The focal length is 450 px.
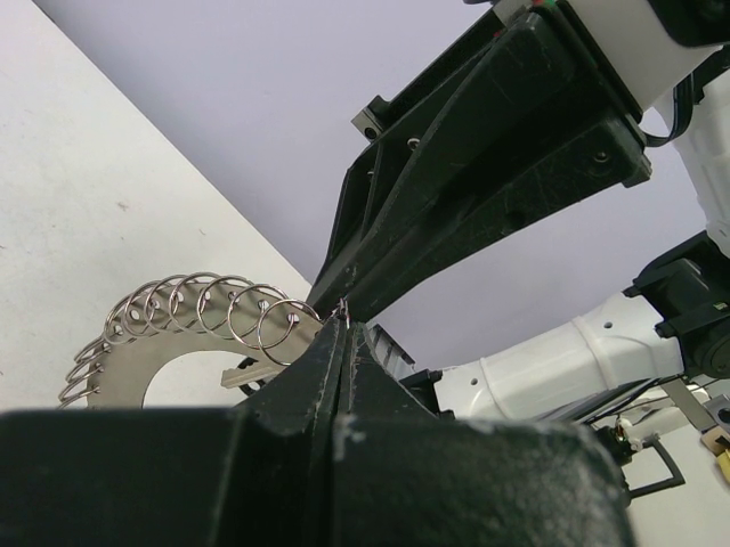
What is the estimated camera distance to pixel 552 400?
14.78 inches

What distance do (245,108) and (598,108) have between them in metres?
0.62

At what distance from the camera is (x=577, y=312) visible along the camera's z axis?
662 millimetres

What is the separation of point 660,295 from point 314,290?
12.77 inches

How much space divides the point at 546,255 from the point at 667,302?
289 millimetres

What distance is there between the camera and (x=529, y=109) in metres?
0.13

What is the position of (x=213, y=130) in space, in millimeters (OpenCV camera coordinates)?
(-228, -227, 685)

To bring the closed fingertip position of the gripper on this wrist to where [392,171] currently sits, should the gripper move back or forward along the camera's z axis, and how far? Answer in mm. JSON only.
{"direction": "forward", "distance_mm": 33}

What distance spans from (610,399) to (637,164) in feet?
1.93

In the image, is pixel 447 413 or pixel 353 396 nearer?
pixel 353 396

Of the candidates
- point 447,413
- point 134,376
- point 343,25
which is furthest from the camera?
point 343,25

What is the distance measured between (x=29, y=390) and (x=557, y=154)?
359mm

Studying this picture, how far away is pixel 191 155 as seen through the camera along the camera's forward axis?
0.70 meters

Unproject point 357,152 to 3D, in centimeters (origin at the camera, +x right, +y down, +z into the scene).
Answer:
(-0.7, -18.4, 65.3)

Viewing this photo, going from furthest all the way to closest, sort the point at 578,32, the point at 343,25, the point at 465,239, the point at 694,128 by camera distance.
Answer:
the point at 343,25, the point at 694,128, the point at 465,239, the point at 578,32

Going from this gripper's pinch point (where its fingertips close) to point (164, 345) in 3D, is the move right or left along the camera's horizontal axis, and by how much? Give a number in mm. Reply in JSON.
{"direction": "left", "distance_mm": 73}

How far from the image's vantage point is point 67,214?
431 mm

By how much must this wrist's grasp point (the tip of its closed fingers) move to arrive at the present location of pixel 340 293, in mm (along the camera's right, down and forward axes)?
(-3, -12, 15)

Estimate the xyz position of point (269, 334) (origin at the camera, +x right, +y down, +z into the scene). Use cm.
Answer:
(-3.4, 2.0, 16.3)

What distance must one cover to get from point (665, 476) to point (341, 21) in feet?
5.06

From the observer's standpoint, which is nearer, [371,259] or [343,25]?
[371,259]

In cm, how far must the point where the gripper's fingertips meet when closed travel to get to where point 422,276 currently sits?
3.5

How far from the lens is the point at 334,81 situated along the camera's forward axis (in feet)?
2.05

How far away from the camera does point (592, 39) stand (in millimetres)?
131

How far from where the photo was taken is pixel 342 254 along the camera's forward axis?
178mm

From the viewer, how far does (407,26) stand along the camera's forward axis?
1.916ft

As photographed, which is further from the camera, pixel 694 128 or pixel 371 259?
pixel 694 128
